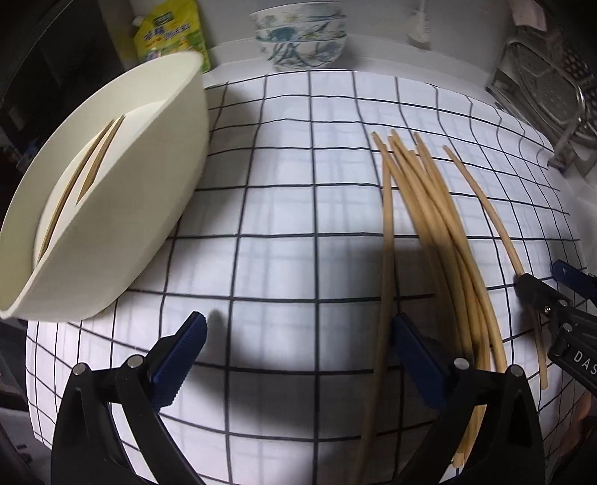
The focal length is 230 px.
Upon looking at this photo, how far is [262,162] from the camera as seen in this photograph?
16.2 centimetres

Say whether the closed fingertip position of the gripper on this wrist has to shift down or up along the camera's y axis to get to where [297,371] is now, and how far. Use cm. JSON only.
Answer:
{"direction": "down", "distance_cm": 2.7}

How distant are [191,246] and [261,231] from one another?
47mm

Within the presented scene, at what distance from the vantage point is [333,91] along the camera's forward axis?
7.47 inches

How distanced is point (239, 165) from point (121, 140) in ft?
0.507

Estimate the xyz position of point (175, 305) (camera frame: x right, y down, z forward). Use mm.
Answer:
(-74, 33, 121)

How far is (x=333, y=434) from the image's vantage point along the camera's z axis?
0.291 feet

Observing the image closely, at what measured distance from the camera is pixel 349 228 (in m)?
0.137

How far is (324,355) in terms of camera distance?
0.355ft

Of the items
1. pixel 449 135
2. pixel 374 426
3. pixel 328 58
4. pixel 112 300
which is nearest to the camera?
pixel 374 426

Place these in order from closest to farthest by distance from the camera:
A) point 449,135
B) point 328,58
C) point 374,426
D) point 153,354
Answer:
point 153,354, point 374,426, point 449,135, point 328,58

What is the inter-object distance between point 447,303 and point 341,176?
0.109 meters

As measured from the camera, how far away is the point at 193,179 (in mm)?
136

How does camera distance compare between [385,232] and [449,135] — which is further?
[449,135]

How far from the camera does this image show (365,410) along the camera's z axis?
0.094 metres

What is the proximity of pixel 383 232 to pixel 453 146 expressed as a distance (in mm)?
138

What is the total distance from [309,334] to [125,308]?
125 mm

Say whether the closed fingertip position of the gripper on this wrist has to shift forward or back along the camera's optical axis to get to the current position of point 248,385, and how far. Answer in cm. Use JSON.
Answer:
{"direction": "back", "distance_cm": 2.8}

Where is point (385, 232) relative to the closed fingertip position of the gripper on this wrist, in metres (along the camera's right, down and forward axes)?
(0.054, -0.046, 0.004)

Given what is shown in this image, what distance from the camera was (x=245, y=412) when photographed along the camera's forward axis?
9.5cm

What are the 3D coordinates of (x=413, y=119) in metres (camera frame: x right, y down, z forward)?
(0.116, -0.132, 0.183)

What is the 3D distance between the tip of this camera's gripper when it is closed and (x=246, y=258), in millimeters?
43

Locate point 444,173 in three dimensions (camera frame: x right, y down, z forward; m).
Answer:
(0.122, -0.064, 0.155)

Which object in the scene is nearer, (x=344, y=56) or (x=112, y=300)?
(x=112, y=300)

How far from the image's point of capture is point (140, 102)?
19.1cm

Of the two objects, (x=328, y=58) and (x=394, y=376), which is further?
(x=328, y=58)

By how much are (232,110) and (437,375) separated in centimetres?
25.7
